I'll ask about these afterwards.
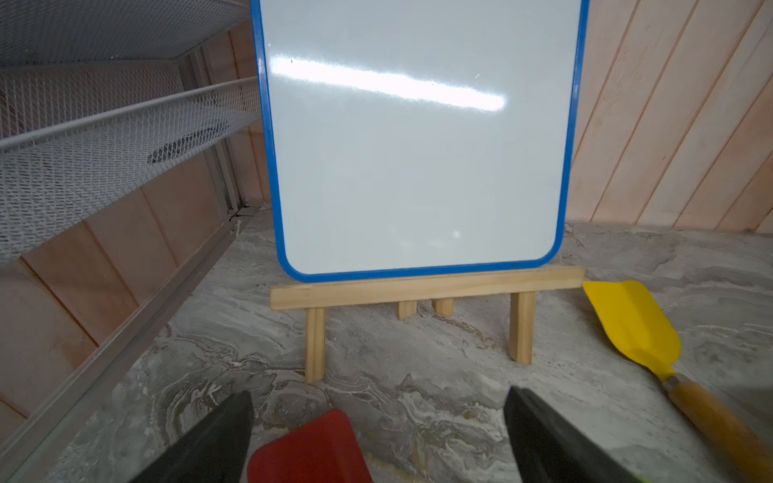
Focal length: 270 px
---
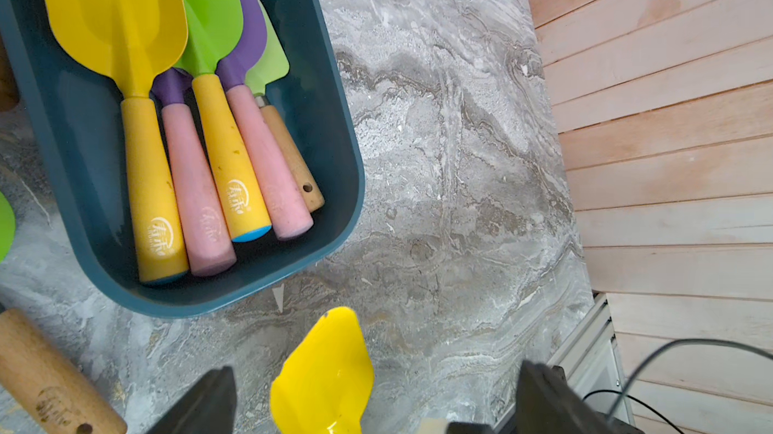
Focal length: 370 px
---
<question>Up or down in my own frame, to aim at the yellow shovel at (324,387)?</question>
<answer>down</answer>
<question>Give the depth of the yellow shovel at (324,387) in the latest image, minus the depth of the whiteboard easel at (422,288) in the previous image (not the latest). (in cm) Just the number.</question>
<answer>5.6</answer>
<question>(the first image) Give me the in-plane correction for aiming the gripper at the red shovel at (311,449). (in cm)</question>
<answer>left by 4.5, down by 10.3</answer>
